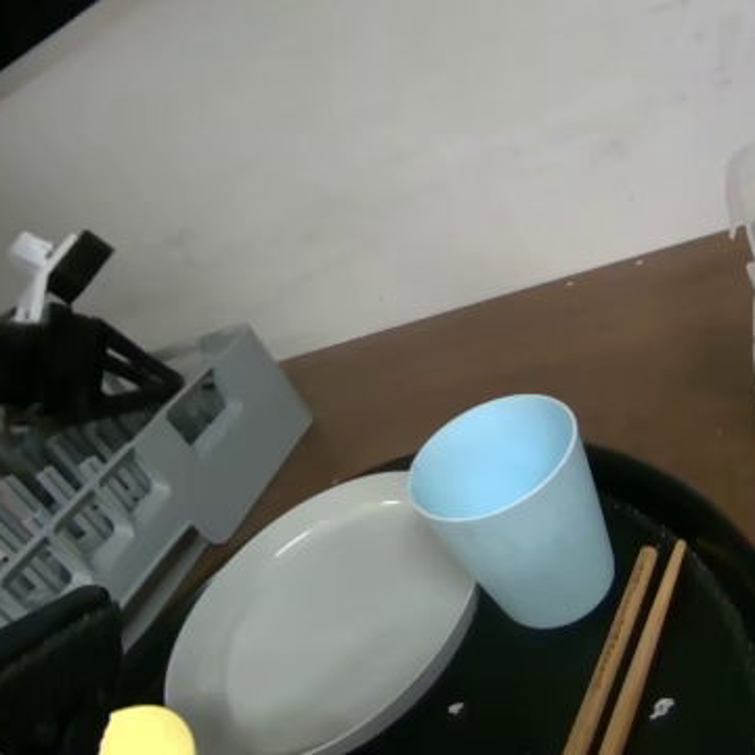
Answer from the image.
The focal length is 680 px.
Which way should the camera turn, right or left, for the light-blue cup to still be visible after whatever is at the centre of the current view has left the frame? Answer: right
To tow the light-blue cup further from the centre of the photo, which side of it should the rope be tied to, left or right? Answer: right
